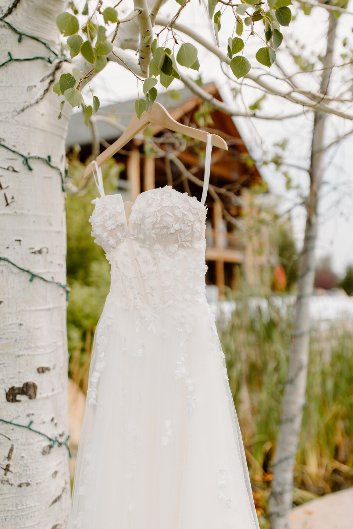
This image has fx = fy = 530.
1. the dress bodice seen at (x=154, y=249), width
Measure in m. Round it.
0.4m
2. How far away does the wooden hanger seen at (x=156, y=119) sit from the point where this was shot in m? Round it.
1.6m
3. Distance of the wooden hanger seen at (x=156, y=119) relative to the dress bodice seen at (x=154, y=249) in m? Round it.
0.4m
